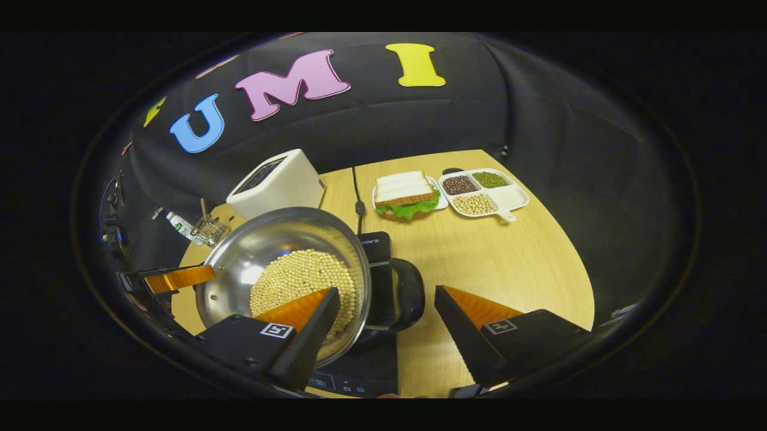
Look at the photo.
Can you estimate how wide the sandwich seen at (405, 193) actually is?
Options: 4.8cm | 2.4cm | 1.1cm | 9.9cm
9.9cm
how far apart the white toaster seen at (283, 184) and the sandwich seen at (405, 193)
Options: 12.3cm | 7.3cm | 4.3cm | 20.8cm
20.8cm
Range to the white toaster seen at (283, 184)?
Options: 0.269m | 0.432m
0.269m
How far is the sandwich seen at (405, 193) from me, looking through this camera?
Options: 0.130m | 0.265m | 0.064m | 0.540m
0.265m
